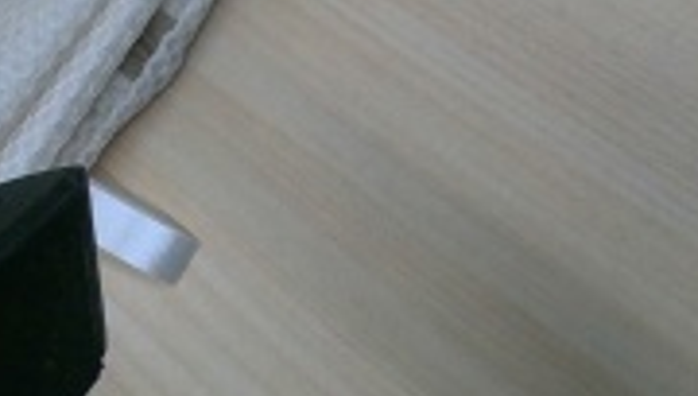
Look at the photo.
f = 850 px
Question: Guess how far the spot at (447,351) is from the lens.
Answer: About 165 millimeters

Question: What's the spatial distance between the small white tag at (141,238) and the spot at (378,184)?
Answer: About 52 millimeters

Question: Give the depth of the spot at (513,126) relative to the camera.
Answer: About 169 millimeters

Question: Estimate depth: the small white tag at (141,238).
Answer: About 184 millimeters

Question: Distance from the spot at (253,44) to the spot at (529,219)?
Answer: About 71 millimeters

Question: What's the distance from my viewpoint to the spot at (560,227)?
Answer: About 163 millimeters

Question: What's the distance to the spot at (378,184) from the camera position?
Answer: About 174 millimeters

